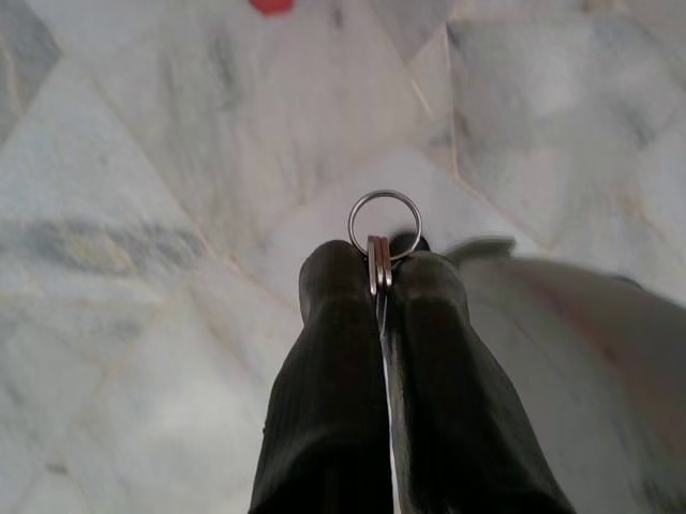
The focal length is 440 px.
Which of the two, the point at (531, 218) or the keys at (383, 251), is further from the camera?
The point at (531, 218)

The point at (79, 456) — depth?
26.3 inches

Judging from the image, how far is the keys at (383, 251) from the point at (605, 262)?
25.0 inches

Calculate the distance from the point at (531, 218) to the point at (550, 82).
7.5 inches

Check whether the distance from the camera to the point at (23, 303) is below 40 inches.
Yes

